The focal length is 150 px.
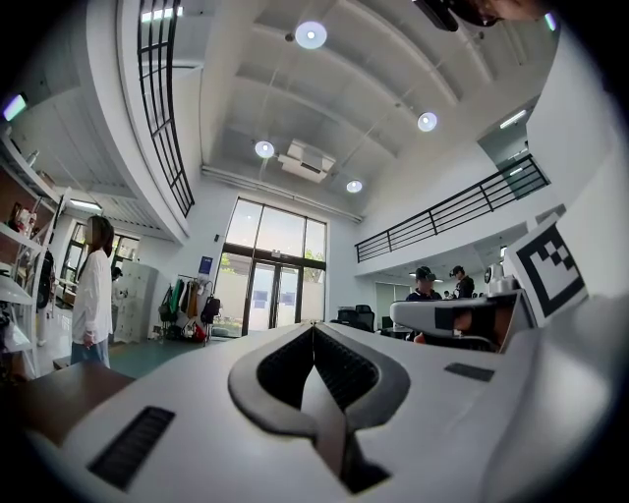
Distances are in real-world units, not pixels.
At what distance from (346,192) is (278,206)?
10.221 feet

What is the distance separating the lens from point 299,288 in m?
4.92

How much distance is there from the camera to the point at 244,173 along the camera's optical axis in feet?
14.65

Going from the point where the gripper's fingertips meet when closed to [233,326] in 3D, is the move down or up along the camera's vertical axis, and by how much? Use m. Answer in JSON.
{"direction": "down", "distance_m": 1.996}

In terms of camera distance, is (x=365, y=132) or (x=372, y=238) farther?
(x=372, y=238)

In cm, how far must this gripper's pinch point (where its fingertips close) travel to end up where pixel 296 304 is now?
490.2

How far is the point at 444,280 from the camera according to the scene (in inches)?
224.27

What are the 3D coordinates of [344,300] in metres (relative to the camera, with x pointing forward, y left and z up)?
(5.292, -1.143, -1.743)

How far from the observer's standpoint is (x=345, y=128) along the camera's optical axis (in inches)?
149.19

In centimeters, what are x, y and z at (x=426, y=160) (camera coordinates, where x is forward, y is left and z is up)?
(367.1, -362.5, 298.4)

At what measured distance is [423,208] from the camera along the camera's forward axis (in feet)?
12.46

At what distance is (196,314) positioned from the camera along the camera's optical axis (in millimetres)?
2716

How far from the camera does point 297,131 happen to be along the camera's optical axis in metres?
3.85

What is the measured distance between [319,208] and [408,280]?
5655mm

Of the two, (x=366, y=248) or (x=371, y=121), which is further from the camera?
(x=366, y=248)

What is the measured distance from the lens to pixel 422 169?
3.83m

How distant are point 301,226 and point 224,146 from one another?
3.96m

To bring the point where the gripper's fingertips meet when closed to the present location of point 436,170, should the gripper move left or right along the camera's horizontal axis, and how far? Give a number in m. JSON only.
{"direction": "right", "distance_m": 3.695}

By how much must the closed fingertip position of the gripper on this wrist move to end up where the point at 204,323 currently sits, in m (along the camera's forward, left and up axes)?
(2.807, 2.608, -1.647)

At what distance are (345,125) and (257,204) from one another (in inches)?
152.44

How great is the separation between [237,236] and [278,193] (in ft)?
6.65

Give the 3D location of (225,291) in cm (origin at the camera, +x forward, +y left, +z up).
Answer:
(377.1, 246.6, -107.8)

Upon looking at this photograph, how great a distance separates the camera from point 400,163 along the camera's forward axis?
4.57 meters

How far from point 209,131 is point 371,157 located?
17.302 ft

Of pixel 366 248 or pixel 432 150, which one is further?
pixel 366 248
